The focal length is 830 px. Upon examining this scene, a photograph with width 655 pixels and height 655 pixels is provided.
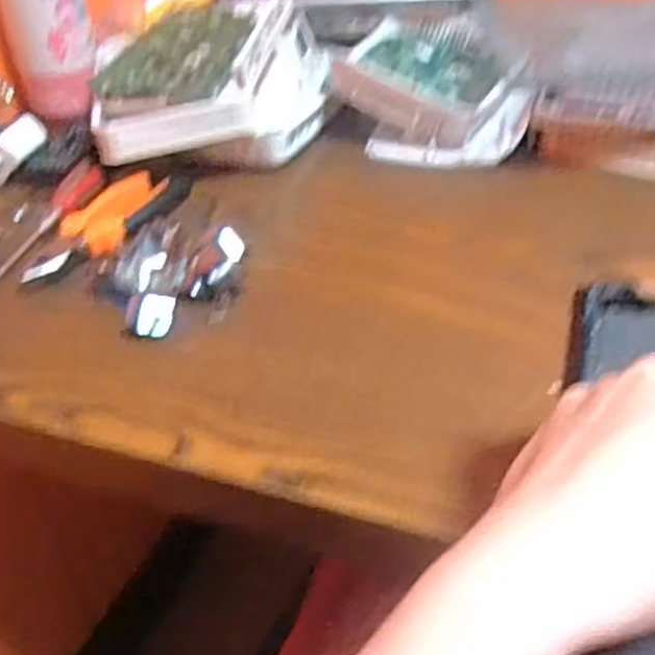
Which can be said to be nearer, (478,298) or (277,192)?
(478,298)

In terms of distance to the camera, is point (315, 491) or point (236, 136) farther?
point (236, 136)

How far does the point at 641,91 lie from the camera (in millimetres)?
568

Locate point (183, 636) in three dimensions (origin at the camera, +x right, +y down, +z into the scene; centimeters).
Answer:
(-20.5, 43.8, 114.8)

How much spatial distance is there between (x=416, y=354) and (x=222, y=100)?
0.834 ft

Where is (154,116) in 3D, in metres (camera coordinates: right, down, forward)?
(-0.122, -0.149, 0.591)

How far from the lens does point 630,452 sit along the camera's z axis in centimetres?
21.6

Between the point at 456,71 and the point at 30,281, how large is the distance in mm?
393

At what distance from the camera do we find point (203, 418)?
42.6cm

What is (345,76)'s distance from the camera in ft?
2.06

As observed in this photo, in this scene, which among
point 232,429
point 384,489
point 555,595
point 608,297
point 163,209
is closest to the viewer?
point 555,595

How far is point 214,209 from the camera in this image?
594 mm

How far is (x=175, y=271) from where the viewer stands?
52.0cm

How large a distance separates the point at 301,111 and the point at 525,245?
0.719ft

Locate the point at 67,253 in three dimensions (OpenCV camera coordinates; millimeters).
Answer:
(-168, -47, 536)

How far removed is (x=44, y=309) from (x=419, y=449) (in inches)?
10.07

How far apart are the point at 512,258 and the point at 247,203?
0.643 feet

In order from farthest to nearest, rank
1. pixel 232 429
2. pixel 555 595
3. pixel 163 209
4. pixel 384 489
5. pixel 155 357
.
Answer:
pixel 163 209 → pixel 155 357 → pixel 232 429 → pixel 384 489 → pixel 555 595

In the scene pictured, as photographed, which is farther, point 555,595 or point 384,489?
point 384,489

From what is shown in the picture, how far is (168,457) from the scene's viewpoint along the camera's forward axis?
39.9 centimetres

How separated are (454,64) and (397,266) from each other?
0.28m

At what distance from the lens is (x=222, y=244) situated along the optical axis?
53.6 cm

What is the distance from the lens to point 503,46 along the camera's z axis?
2.409ft
